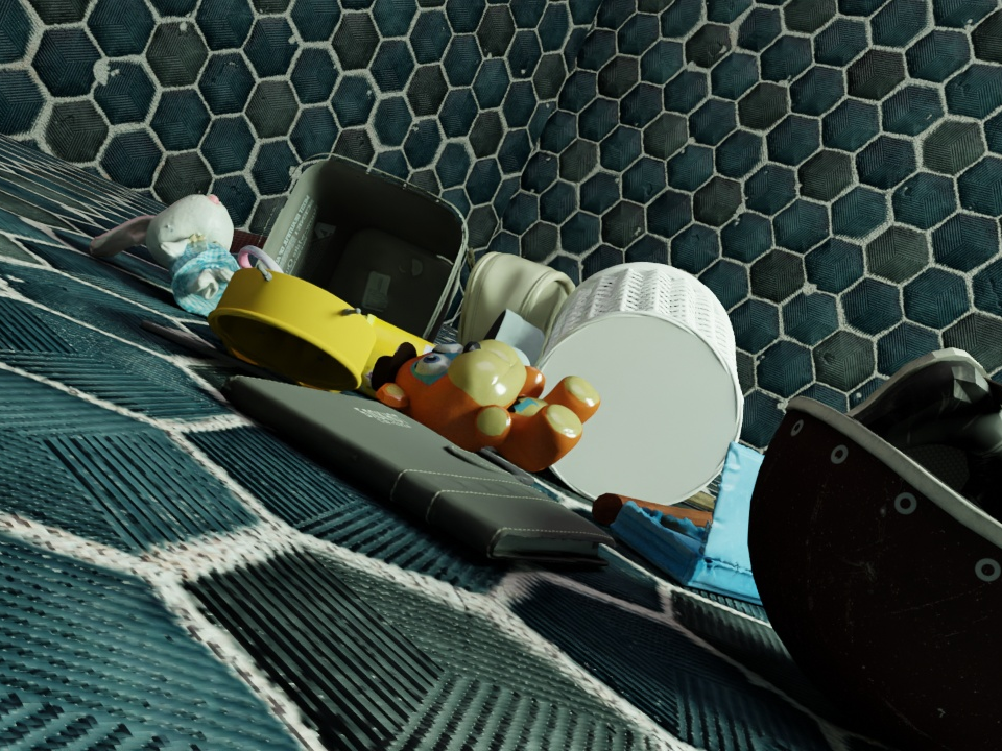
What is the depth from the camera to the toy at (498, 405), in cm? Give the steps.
Opposite edges: (380, 357), (573, 447)
Real size across the view ≈ 16.4 cm
Size in the image = √((573 - 380)² + (447 - 357)²) = 213 px
Focal length ≈ 960 px
Distance = focal length × real size / size in the image = 960 × 16.4 / 213 = 73.9 cm
